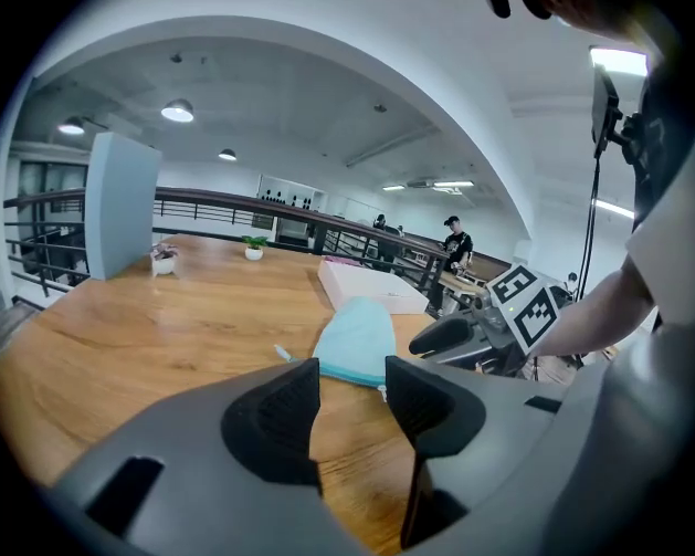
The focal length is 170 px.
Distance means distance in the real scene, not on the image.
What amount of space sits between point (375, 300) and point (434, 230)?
5707 millimetres

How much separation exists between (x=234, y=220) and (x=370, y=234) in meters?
6.141

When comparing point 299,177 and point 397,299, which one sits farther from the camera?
point 299,177

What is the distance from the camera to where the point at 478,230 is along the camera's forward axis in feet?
12.886

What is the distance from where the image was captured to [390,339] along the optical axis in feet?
0.958

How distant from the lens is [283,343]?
0.259 m

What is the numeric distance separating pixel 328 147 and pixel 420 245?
5.382 meters

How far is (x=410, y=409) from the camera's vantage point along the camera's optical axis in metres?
0.069

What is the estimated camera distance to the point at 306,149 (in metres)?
4.737

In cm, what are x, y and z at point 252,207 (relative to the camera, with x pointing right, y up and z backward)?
(-50.4, 37.4, -77.6)

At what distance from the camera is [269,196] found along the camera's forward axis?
20.574 ft

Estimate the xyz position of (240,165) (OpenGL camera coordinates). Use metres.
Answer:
(-3.701, 3.877, -4.512)

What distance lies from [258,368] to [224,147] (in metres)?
6.710

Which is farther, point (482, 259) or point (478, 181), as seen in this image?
point (482, 259)

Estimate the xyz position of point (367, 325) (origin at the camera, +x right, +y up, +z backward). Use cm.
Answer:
(3.7, -8.9, -30.4)

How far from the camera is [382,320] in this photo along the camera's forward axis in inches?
12.71

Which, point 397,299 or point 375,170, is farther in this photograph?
point 375,170

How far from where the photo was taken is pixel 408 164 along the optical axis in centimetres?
417.1

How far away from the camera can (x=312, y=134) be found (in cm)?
395.2

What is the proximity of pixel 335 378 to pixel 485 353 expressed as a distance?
0.667ft

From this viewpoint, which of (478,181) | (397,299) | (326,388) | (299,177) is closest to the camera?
(326,388)

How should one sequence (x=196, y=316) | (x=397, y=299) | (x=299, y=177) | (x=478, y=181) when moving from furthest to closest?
(x=299, y=177) > (x=478, y=181) > (x=397, y=299) > (x=196, y=316)

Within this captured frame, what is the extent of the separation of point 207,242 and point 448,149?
4.414m
